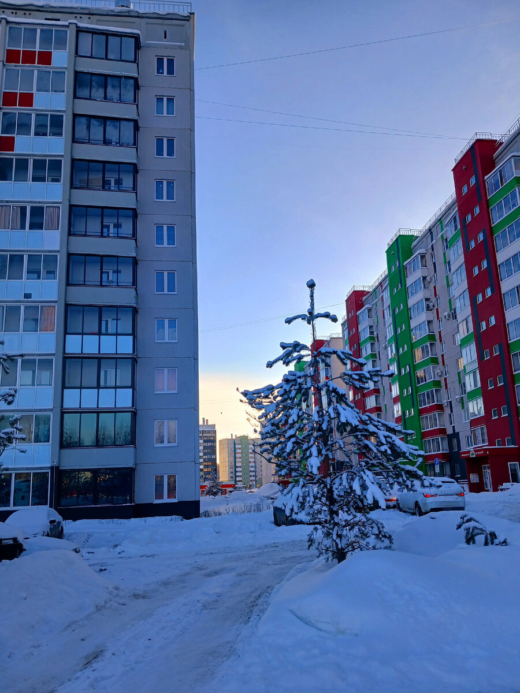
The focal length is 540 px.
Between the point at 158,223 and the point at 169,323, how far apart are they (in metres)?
6.28

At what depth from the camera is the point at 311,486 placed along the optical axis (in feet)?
32.9

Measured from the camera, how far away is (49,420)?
2834cm

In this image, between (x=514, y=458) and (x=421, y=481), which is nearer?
(x=421, y=481)

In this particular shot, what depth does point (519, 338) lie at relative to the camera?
123ft

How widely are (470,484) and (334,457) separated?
36.7 metres

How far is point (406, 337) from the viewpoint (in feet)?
195

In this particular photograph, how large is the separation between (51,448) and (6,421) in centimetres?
280

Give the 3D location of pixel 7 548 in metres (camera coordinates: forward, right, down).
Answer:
(13.40, -6.27, 5.03)

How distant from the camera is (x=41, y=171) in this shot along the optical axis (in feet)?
103

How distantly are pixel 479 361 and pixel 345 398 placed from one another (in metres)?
35.3

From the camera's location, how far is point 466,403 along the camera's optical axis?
48188mm

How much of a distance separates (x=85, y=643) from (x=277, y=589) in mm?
3493

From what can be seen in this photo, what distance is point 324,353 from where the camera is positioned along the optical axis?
34.7ft

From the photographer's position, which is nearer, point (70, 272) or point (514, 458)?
point (70, 272)

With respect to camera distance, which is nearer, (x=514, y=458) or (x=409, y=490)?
(x=409, y=490)

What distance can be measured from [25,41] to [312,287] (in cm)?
3149

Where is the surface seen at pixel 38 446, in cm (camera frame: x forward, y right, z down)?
(2795, -1147, 516)

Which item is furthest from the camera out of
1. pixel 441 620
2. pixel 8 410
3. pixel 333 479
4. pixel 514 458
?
pixel 514 458

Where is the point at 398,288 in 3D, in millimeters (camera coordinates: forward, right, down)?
(61156, 15673, -6577)

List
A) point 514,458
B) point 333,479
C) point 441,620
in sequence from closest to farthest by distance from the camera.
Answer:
point 441,620 < point 333,479 < point 514,458

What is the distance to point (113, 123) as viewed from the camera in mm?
33094

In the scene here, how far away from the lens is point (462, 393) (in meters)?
50.3
